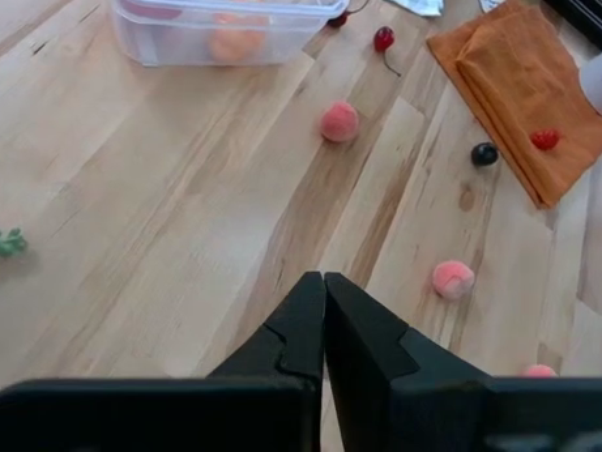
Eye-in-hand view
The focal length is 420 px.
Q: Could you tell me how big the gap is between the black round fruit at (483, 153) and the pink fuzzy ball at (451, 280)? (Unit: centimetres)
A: 12.8
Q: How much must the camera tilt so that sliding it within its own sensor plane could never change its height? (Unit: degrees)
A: 30
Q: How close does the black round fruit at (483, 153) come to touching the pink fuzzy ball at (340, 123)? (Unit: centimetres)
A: 14.1
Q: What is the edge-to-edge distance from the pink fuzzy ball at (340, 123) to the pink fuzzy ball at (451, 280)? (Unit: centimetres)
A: 13.0
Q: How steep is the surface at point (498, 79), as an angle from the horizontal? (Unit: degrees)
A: 7
